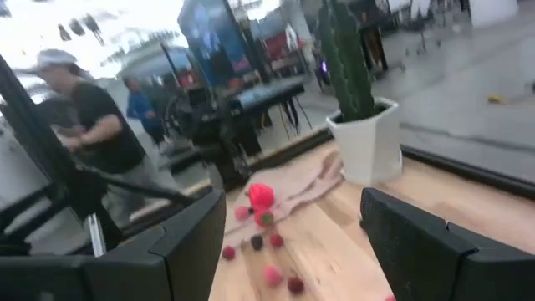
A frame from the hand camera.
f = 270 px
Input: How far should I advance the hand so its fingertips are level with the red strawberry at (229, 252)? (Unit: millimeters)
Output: Ignoring sideways offset, the red strawberry at (229, 252) is ahead of the fingertips along the gripper's axis by 314 millimeters.
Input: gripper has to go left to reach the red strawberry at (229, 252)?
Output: Yes
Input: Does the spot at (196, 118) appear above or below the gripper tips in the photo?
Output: The spot at (196, 118) appears above the gripper tips in the photo.
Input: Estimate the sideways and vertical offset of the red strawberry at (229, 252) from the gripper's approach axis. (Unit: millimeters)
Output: The sideways and vertical offset from the gripper's axis to the red strawberry at (229, 252) is 84 millimeters left and 300 millimeters down.
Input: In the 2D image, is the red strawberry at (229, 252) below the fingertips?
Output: Yes.
